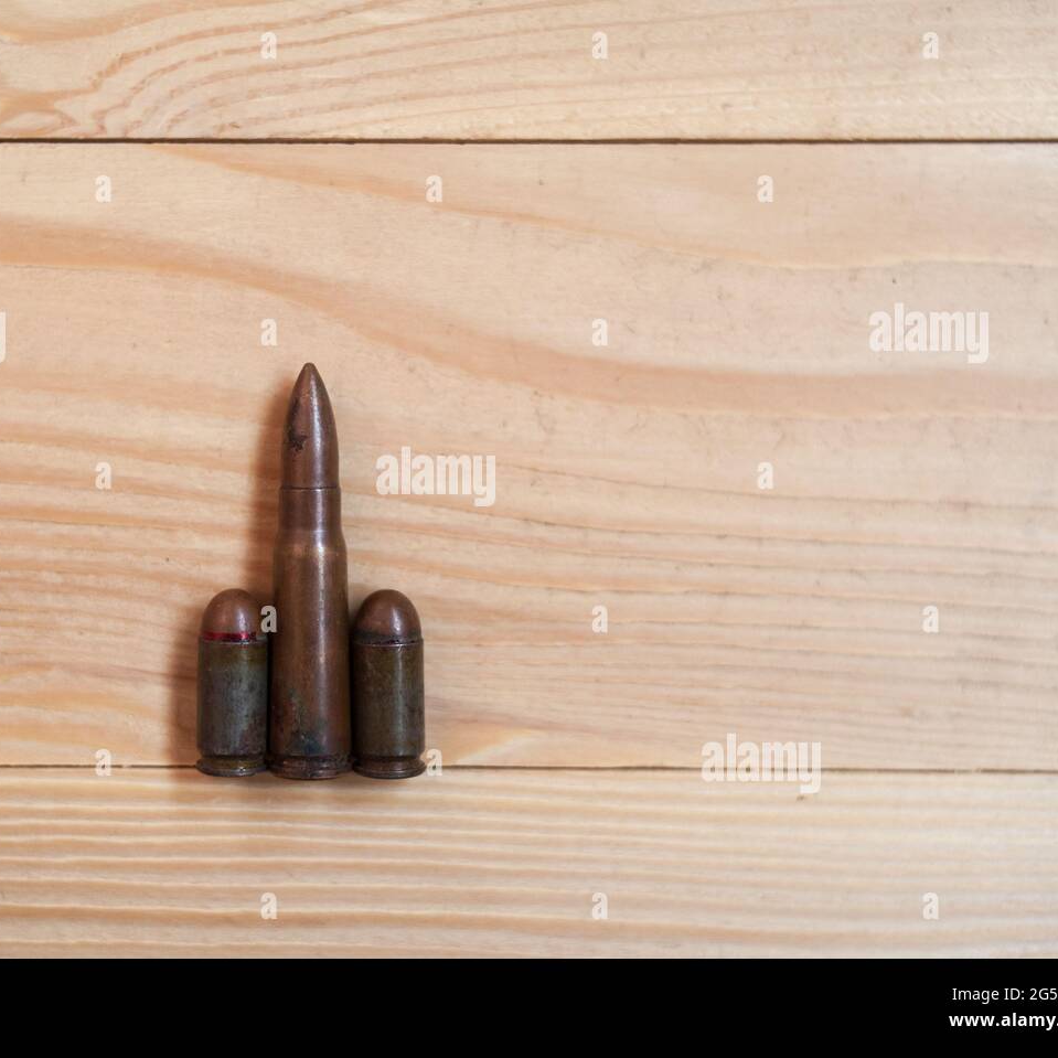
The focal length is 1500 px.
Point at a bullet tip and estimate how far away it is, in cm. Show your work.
Position in the image: (308, 435)
Edges: (308, 363), (308, 488)
Apparent size = 488 − 363 = 125 px
Real size ≈ 1.7 cm
Distance = focal length × real size ÷ apparent size = 1500 × 1.7 ÷ 125 = 20.4 cm
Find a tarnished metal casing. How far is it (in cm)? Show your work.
Position in the image: (310, 599)
Edges: (310, 364), (310, 777)
Apparent size = 777 − 364 = 413 px
Real size ≈ 5.6 cm
Distance = focal length × real size ÷ apparent size = 1500 × 5.6 ÷ 413 = 20.3 cm
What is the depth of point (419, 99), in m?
0.214
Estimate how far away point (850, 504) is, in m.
0.214
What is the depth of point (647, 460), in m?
0.214
